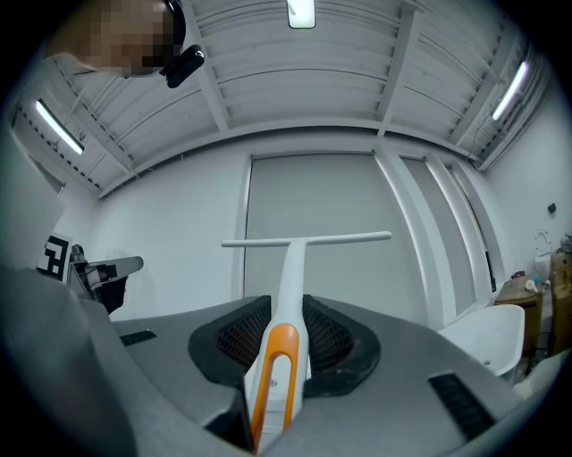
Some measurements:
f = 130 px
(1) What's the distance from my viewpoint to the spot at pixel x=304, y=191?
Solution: The depth is 110.9 centimeters.
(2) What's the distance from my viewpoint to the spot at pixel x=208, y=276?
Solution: The depth is 74.5 centimeters.
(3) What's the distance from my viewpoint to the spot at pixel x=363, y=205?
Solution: The depth is 102.5 centimeters.
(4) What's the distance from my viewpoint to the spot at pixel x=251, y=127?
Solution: The depth is 108.0 centimeters.
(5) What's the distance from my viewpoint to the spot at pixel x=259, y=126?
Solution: The depth is 108.1 centimeters.
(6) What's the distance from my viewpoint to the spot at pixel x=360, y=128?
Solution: The depth is 123.4 centimeters.
